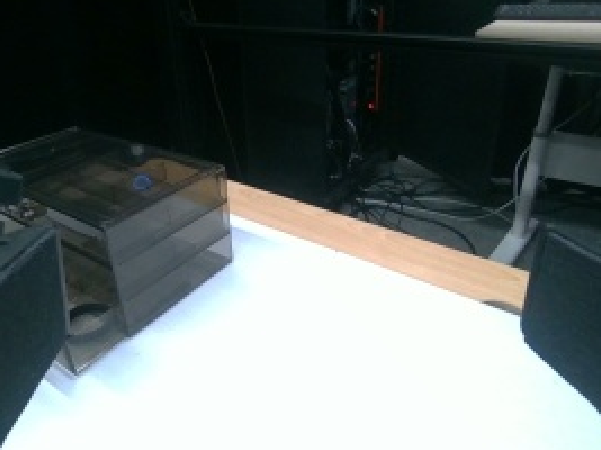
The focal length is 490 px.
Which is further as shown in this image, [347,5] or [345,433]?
[347,5]

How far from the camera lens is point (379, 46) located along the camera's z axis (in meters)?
1.162

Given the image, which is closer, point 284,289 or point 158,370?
point 158,370

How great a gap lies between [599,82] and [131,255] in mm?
1958

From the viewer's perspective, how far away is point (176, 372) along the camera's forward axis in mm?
348

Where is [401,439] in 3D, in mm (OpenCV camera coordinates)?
(60, 130, 309)

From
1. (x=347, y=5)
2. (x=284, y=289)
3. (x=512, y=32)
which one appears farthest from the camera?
(x=347, y=5)

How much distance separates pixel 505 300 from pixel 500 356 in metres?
0.098

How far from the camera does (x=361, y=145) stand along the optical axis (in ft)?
7.218

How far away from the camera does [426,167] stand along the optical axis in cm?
222.4

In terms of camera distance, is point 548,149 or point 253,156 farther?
point 253,156

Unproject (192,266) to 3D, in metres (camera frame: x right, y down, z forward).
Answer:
(-0.095, 0.036, 0.418)

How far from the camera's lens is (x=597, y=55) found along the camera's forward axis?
3.212 ft

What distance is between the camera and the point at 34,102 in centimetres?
97.4

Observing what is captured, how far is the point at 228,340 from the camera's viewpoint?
0.379 m

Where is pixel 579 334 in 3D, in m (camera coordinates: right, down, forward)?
(0.044, 0.017, 0.084)

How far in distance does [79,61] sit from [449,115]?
1.462 meters

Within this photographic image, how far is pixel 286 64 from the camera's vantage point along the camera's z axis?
1.710 metres

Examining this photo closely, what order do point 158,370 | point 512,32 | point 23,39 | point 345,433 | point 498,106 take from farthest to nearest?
point 498,106, point 512,32, point 23,39, point 158,370, point 345,433

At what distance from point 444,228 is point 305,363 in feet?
5.413

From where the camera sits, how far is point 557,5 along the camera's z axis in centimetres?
133.5

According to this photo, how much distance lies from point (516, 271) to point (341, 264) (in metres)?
0.172

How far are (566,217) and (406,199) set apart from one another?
0.578 metres
